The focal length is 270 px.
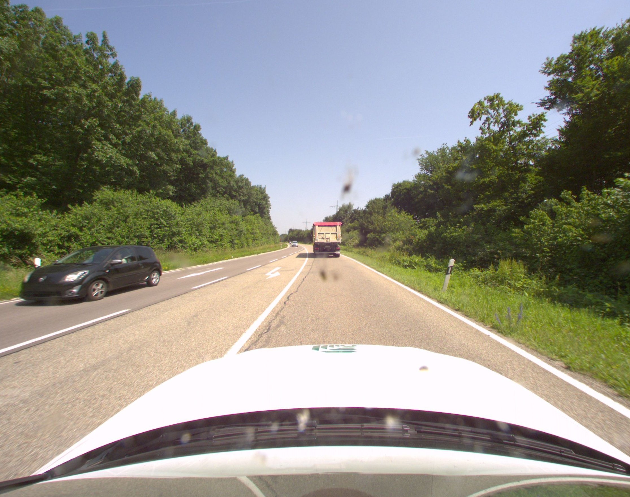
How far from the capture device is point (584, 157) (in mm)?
12335

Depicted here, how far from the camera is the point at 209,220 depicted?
108 ft

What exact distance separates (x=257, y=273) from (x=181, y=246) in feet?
49.1

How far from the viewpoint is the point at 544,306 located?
18.7 ft

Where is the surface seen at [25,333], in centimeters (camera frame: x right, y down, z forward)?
(-492, 142, 502)

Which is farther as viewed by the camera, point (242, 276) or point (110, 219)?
point (110, 219)

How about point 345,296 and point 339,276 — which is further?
point 339,276

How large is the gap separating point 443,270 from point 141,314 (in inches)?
469

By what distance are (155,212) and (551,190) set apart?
26418 mm

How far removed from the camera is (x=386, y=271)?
13494 mm

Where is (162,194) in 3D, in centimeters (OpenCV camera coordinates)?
(-1905, -674, 3537)

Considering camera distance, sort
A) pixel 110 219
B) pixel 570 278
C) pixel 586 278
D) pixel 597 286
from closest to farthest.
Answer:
pixel 597 286 → pixel 586 278 → pixel 570 278 → pixel 110 219

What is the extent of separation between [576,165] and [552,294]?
12938mm

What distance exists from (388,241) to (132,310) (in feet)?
94.8

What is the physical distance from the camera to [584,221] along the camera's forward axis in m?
8.33

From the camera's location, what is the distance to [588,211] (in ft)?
26.6

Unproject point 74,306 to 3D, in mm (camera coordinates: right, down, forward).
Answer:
(-5810, 1378, 7061)

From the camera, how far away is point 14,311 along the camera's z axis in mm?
6646

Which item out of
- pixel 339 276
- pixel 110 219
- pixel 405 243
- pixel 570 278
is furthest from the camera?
pixel 405 243

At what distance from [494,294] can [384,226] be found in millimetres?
30267

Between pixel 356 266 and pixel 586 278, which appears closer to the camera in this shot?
pixel 586 278

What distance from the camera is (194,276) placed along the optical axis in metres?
12.6

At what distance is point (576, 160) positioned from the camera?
12.0 metres
